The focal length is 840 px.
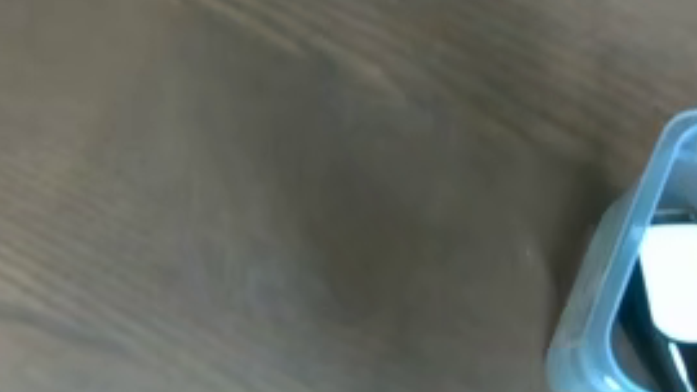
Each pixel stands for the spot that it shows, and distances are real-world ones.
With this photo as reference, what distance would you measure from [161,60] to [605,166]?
25.1cm

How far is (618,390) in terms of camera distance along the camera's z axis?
34.5cm

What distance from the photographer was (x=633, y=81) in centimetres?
48.2

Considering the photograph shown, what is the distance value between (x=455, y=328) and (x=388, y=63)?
0.15 metres

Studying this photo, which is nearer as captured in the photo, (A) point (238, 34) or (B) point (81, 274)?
(B) point (81, 274)

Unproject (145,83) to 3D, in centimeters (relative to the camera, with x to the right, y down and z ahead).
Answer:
(-11.1, -6.2, 45.2)

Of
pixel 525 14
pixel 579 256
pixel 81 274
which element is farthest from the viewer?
pixel 525 14

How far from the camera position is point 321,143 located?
1.481 ft

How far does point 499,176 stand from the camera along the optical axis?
456 mm

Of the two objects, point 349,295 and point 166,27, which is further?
point 166,27

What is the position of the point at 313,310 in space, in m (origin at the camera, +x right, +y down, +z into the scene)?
(-0.018, 0.056, 0.425)

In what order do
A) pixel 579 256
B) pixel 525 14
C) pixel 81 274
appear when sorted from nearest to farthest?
pixel 81 274 < pixel 579 256 < pixel 525 14

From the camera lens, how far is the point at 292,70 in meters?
0.46

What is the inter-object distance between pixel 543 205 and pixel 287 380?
163mm

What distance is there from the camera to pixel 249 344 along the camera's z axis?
0.42m

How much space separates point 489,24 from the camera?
48.4 cm

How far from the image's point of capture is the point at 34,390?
0.40 m

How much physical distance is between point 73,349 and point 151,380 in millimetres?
40

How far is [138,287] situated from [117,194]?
1.96 inches

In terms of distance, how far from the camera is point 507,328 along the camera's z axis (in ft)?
1.42

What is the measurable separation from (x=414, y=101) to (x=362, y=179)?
54mm

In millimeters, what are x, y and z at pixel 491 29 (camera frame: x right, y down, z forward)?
(83, -97, 483)

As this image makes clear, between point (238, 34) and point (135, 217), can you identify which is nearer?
point (135, 217)
